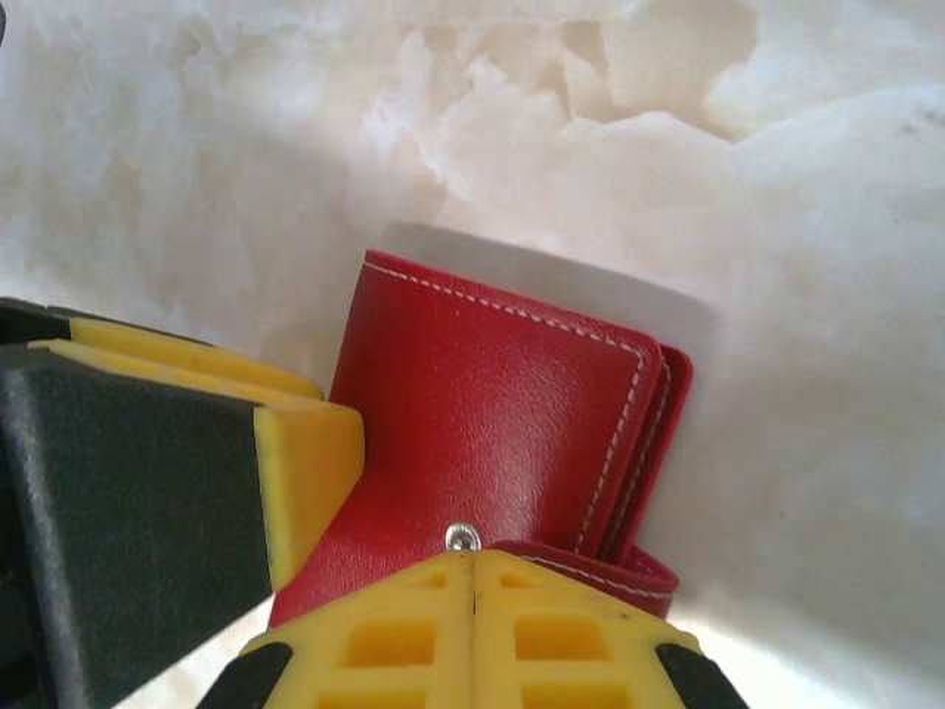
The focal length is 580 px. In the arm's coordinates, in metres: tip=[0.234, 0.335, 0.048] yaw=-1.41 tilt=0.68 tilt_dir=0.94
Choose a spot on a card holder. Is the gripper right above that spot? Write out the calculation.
Card holder: pixel (486, 412)
Going straight down, the gripper lands at: (533, 542)
Error right in the image ~ -0.010 m
Error up in the image ~ 0.025 m
Image right, in the arm's axes = (cos(yaw), sin(yaw)) = (cos(-1.41), sin(-1.41)) = (0.160, -0.987)
Image up, in the arm's axes = (-sin(yaw), cos(yaw)) = (0.987, 0.160)
Move = error right * image right + error up * image up = -0.010 * (0.160, -0.987) + 0.025 * (0.987, 0.160) = (0.023, 0.014) m
Goal = tip + move = (0.234, 0.335) + (0.023, 0.014) = (0.257, 0.349) m
Distance to move = sqrt(0.023**2 + 0.014**2) = 0.027 m
Lined up (within 0.02 m)? 0.027 >= 0.02, so no
